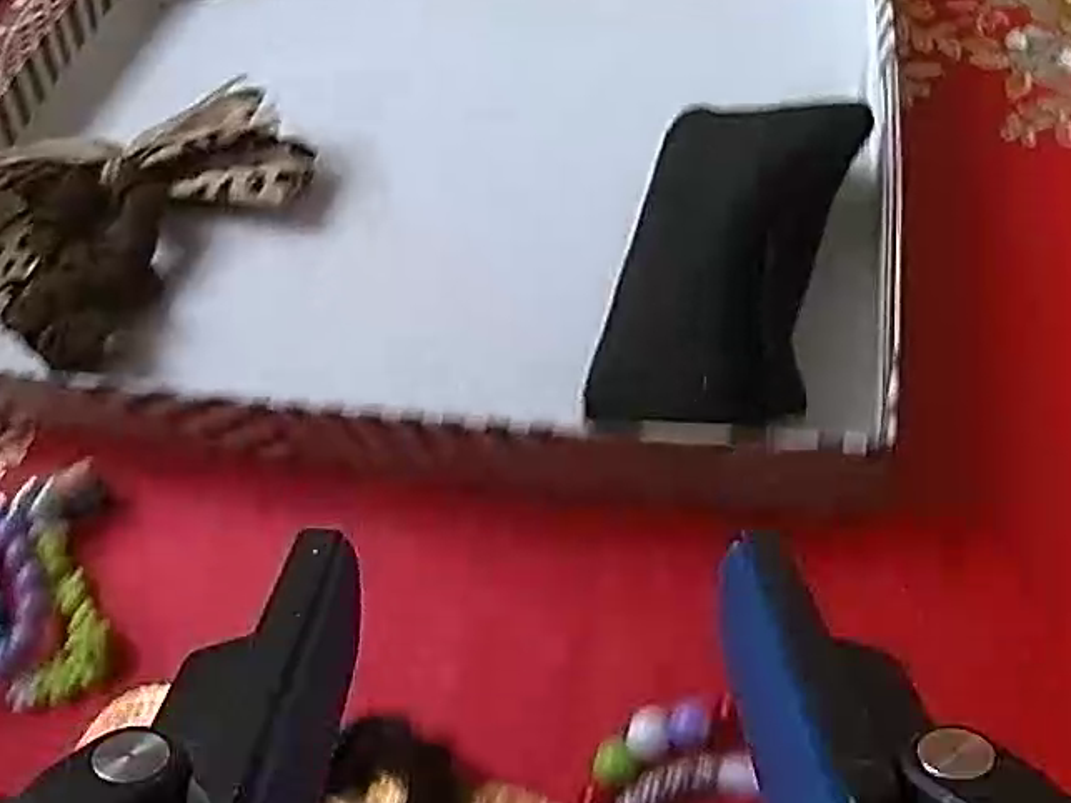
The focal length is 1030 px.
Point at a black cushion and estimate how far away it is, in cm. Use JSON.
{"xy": [740, 195], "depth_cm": 24.9}
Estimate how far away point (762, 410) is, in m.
0.22
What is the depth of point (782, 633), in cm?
10.1
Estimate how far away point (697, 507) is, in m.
0.23
